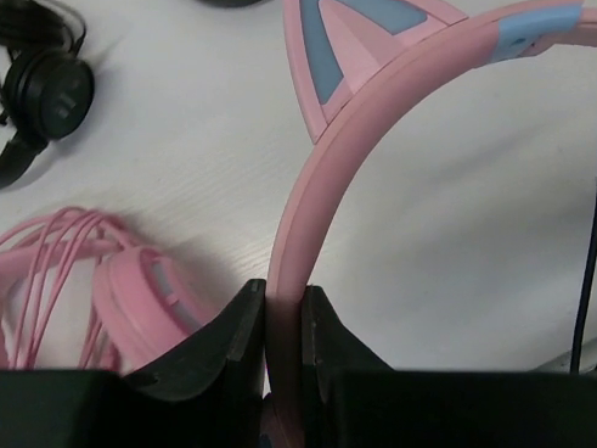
more remote of pixel (x=310, y=163) and pixel (x=572, y=167): pixel (x=572, y=167)
more remote of pixel (x=210, y=309) and pixel (x=142, y=178): pixel (x=142, y=178)
est. distance pixel (x=310, y=163) to pixel (x=210, y=309): 9 inches
